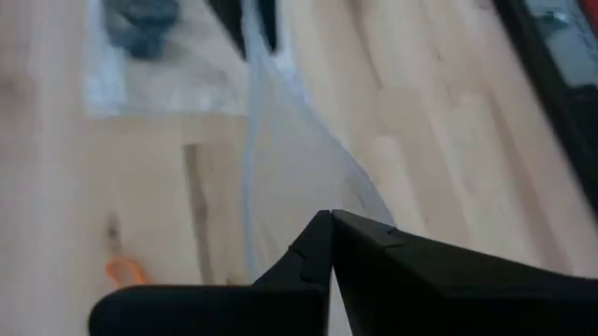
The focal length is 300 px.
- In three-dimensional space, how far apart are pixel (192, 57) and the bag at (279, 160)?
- Just about 11.1 centimeters.
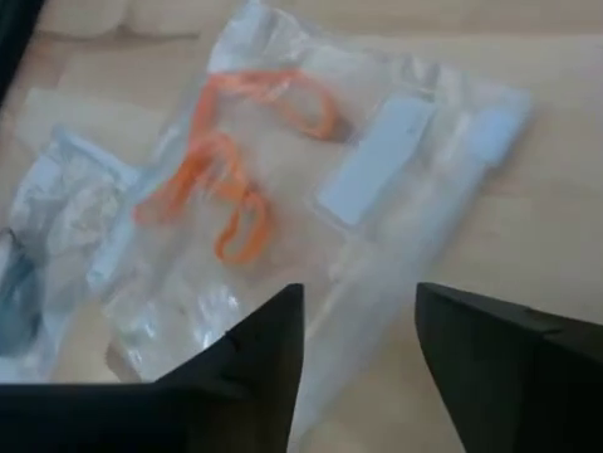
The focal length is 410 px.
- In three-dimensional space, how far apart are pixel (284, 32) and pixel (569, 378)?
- Just about 18.0 centimeters.
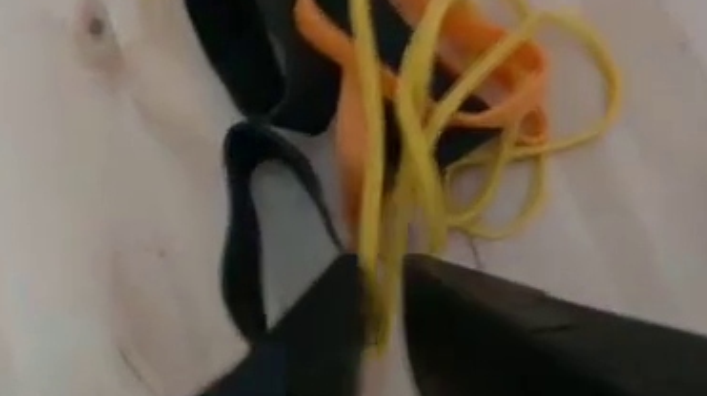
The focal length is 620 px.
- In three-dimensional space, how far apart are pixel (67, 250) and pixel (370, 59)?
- Just about 8.3 centimeters.
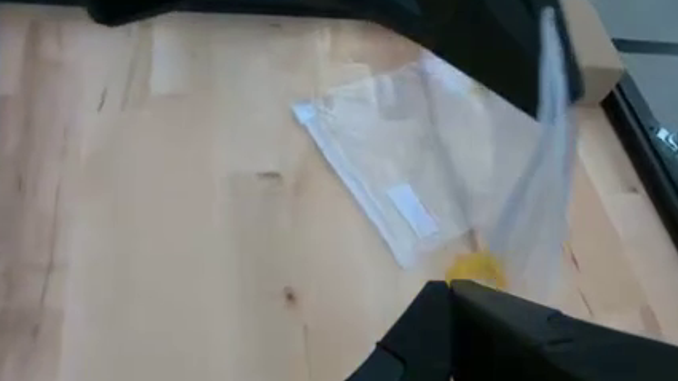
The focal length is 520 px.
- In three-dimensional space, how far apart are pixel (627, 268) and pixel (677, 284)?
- Just about 4.4 centimeters.
